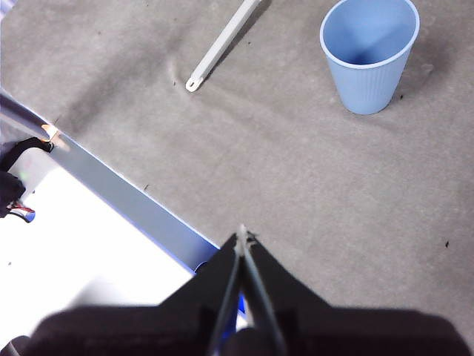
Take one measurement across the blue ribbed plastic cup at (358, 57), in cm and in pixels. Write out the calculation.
Actual size ~ 6.7 cm
Endpoints: (326, 57), (407, 57)
Size in pixels = 407 - 326 = 81 px
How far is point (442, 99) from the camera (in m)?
0.365
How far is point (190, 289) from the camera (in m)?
0.087
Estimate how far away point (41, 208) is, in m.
0.488
